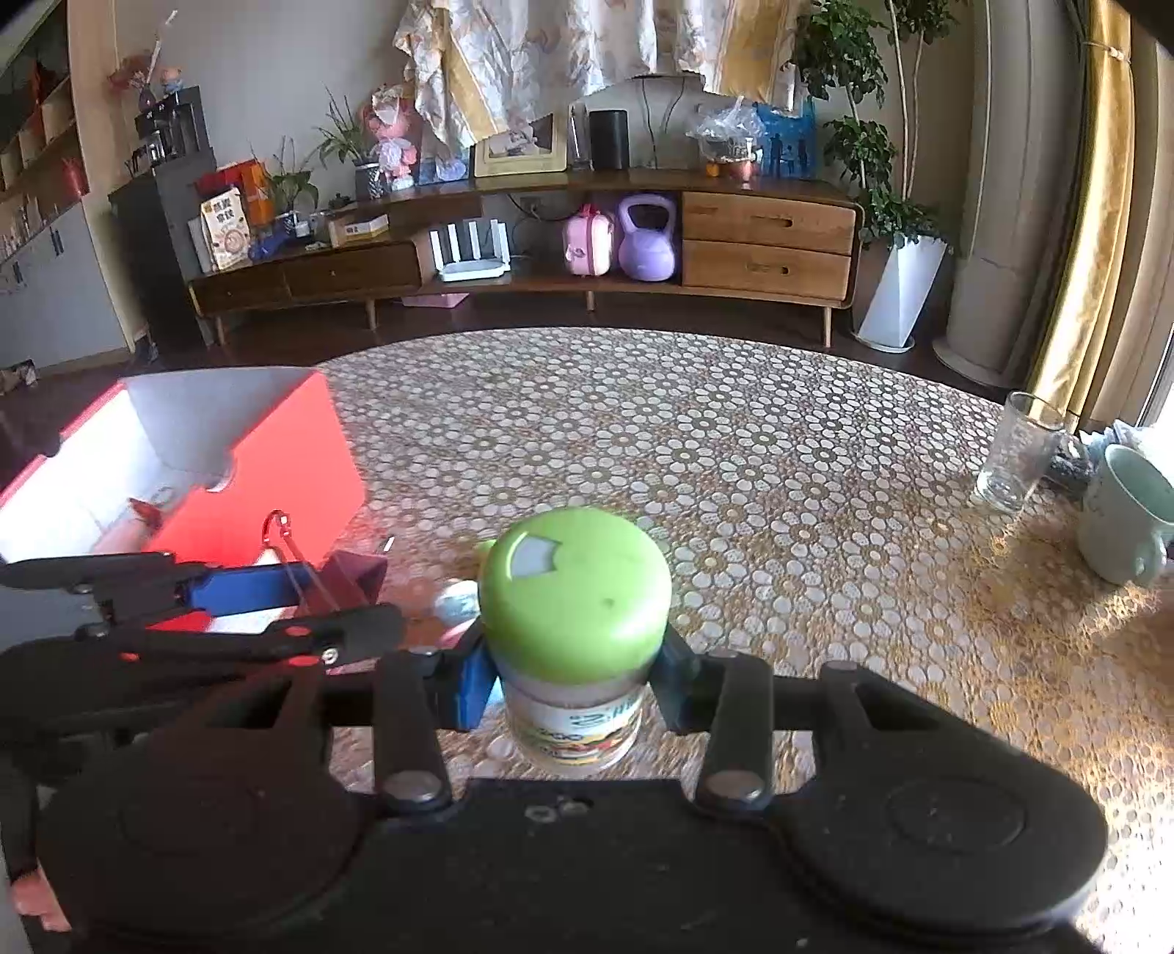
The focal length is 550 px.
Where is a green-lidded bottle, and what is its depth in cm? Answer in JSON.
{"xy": [577, 584], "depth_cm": 9.6}
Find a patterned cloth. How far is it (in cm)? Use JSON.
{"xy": [800, 488], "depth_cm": 33.8}
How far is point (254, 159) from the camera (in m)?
1.526
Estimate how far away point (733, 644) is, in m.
0.256
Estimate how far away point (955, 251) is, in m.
1.220
